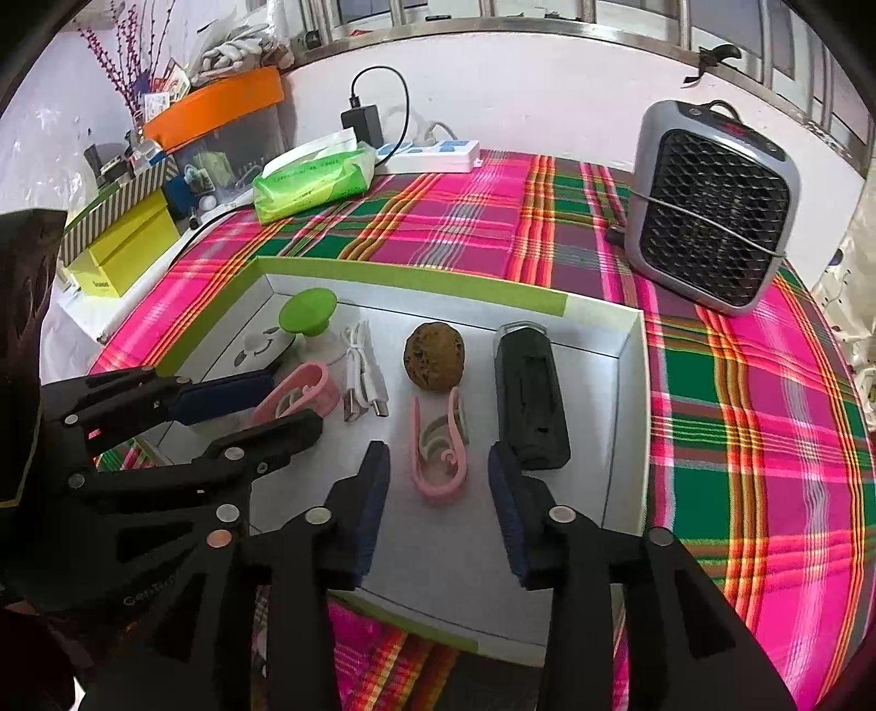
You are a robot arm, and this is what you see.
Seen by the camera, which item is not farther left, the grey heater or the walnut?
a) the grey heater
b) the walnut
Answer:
a)
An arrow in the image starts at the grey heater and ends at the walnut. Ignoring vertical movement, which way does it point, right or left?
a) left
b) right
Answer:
a)
